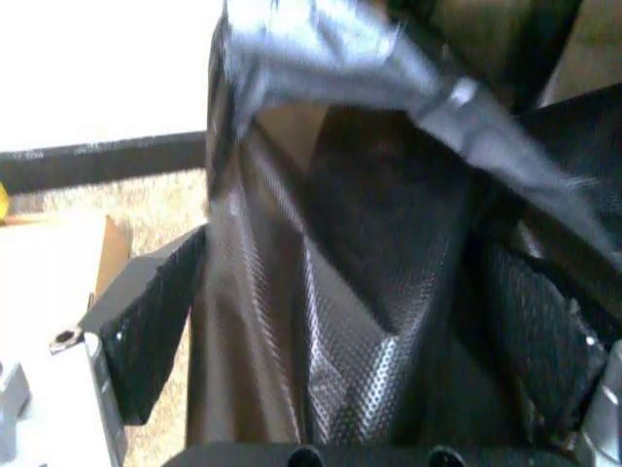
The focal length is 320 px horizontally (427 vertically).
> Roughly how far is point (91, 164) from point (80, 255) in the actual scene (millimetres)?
132 mm
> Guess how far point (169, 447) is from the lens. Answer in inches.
12.1 in
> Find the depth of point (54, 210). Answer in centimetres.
41.6 cm
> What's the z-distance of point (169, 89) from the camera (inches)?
14.4 in
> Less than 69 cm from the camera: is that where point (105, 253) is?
Yep
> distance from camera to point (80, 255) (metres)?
0.329 m
